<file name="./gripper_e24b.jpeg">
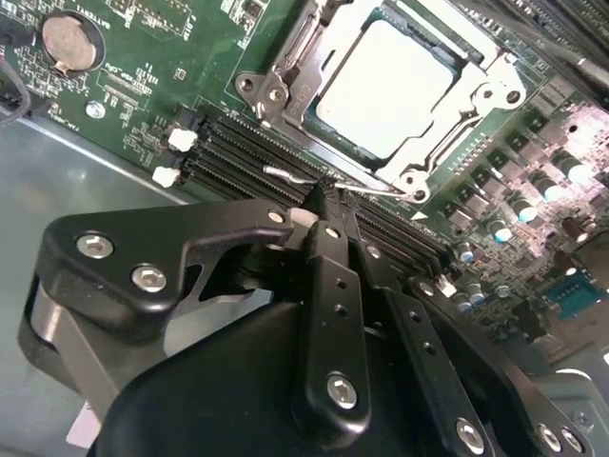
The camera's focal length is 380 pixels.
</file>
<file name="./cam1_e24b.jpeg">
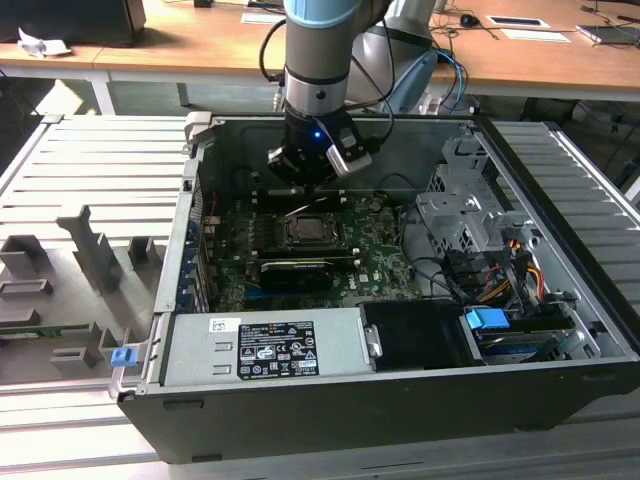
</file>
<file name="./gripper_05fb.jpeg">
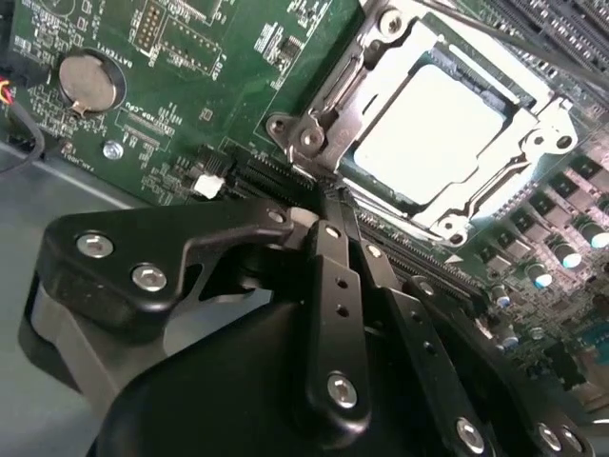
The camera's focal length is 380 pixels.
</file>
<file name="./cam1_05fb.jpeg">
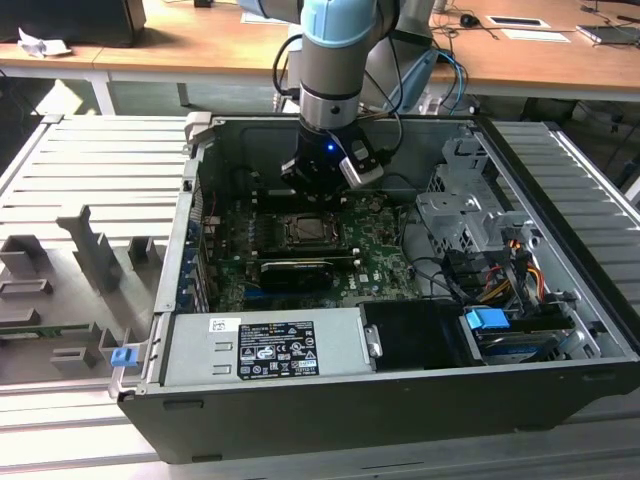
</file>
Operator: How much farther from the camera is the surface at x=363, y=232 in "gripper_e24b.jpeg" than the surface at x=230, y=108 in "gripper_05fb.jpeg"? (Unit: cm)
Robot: 5.2 cm.
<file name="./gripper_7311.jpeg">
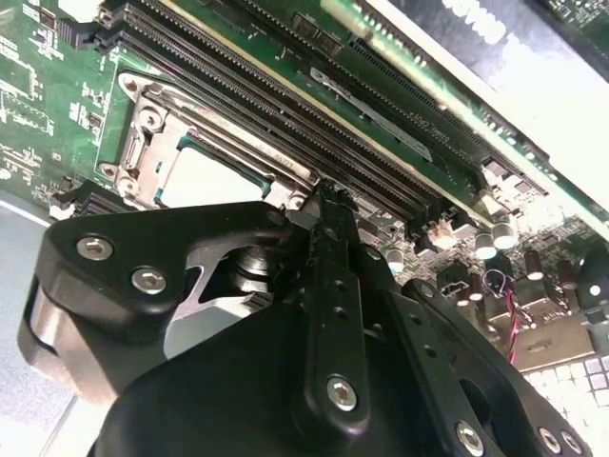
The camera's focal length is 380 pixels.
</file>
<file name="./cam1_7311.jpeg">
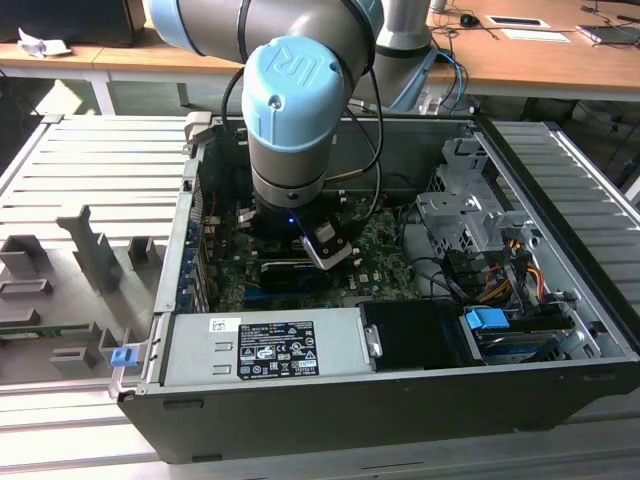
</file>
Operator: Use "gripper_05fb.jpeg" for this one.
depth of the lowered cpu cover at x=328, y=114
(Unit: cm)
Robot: 13.7 cm.
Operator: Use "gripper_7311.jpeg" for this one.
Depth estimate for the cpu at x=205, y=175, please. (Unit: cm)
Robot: 16.2 cm.
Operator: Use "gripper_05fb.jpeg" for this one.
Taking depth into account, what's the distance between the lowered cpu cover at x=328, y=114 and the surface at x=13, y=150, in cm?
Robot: 12.4 cm.
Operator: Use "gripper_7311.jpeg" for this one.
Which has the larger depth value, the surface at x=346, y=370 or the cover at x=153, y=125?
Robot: The cover at x=153, y=125.
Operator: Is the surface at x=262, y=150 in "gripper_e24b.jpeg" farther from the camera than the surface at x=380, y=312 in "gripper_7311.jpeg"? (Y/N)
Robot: Y.
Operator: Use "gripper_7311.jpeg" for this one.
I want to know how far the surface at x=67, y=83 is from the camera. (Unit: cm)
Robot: 15.1 cm.
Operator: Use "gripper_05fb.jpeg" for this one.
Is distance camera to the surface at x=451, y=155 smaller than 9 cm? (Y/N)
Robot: N.
